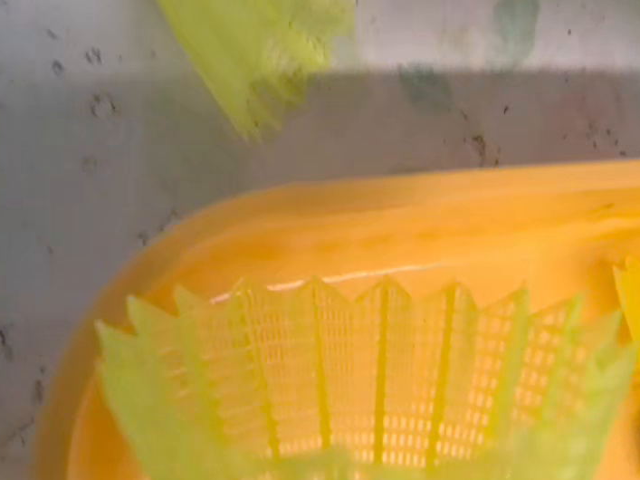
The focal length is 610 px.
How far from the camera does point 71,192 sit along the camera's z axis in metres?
0.162

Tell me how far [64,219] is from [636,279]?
0.172m

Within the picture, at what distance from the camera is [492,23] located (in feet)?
0.654

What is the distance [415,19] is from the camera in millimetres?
191

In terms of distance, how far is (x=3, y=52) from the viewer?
15.8 cm

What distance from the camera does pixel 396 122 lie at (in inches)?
7.43

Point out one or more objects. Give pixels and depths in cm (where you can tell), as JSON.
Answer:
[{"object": "orange storage box", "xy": [549, 187], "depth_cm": 12.7}, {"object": "held shuttlecock", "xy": [361, 463]}]

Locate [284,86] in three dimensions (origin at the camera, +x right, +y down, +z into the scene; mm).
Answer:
(-9, -40, 177)

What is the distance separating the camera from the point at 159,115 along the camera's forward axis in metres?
0.168

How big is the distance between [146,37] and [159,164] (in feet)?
0.102

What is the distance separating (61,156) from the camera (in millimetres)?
161

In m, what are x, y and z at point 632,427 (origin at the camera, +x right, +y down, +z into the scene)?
(0.114, 0.065, 0.209)

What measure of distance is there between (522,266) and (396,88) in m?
0.067

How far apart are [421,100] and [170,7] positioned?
0.261 ft

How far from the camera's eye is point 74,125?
6.39 inches
